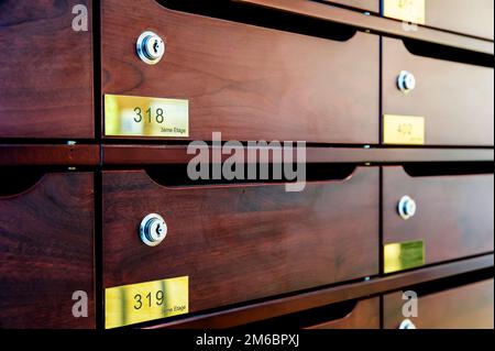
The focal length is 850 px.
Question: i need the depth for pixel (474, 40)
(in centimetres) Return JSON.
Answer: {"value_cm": 83.9}

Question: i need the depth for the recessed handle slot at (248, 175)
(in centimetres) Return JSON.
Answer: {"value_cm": 67.6}

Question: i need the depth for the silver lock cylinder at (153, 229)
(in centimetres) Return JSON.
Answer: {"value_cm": 60.9}

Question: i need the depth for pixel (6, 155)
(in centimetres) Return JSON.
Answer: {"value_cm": 55.7}

